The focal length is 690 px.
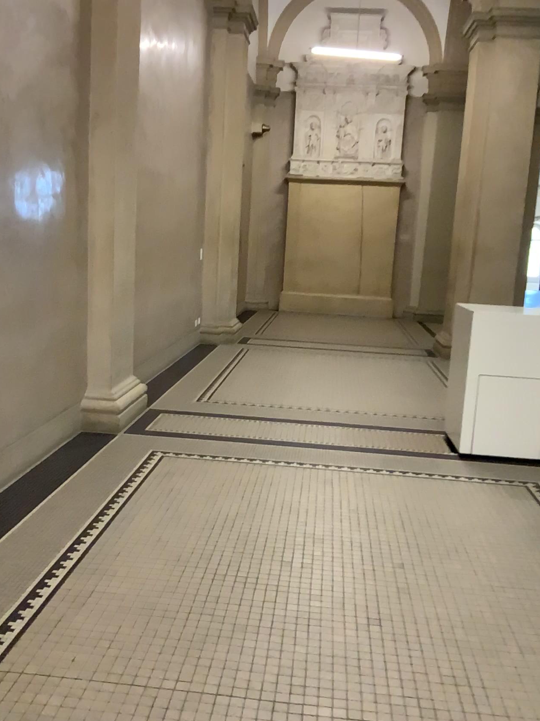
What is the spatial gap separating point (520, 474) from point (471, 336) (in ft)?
3.08

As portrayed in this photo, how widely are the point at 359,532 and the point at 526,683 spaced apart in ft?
3.89

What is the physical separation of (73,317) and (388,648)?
9.93 feet

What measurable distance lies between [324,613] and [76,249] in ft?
9.64

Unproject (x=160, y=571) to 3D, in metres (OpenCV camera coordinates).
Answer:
(-0.45, 0.87, 2.86)

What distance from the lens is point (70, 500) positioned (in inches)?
140

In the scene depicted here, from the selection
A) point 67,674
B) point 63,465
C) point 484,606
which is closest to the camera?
point 67,674

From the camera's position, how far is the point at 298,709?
2.06 m

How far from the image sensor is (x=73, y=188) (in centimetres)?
436

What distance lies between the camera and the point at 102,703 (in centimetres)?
206

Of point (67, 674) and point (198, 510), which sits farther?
point (198, 510)

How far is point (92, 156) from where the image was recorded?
4.57 meters

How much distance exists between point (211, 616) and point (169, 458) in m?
1.81

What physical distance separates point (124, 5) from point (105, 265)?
1.75 m

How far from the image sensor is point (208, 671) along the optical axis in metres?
2.22

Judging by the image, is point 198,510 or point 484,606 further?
point 198,510

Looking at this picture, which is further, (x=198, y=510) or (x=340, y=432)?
(x=340, y=432)

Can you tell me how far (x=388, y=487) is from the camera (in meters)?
4.00

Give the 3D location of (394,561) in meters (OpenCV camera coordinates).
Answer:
(0.55, 0.89, 3.06)

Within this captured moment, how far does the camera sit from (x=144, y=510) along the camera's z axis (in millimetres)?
3473

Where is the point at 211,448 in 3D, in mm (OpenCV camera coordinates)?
(-381, 577, 4490)

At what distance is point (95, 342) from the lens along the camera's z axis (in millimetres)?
4828

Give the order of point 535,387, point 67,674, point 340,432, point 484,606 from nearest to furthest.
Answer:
1. point 67,674
2. point 484,606
3. point 535,387
4. point 340,432
